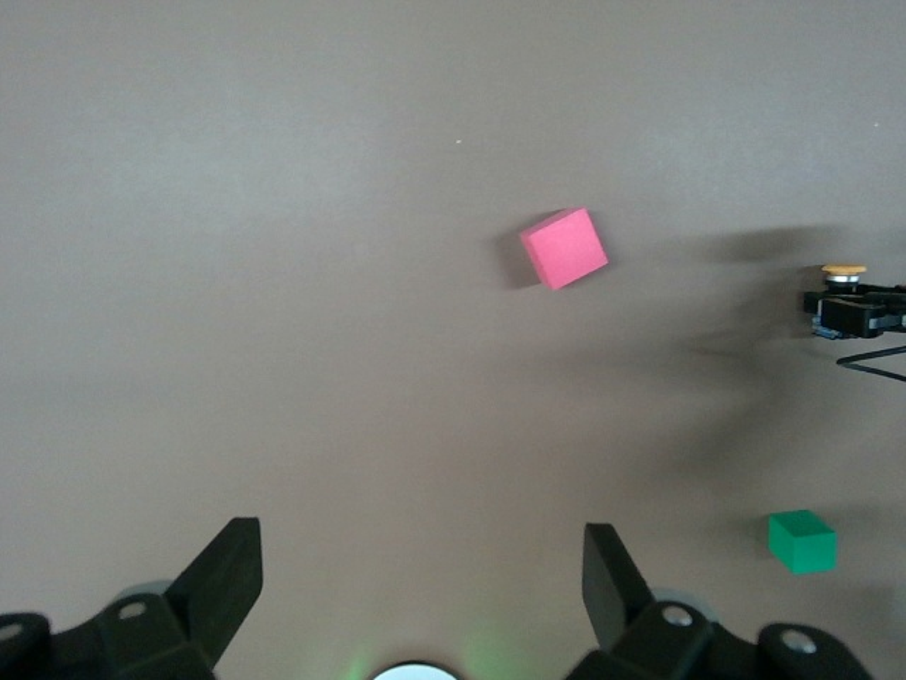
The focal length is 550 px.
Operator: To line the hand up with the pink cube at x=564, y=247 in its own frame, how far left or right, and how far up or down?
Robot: right: 11.3 centimeters, then up: 12.5 centimeters
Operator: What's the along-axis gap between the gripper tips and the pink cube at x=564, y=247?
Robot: about 38.1 centimeters
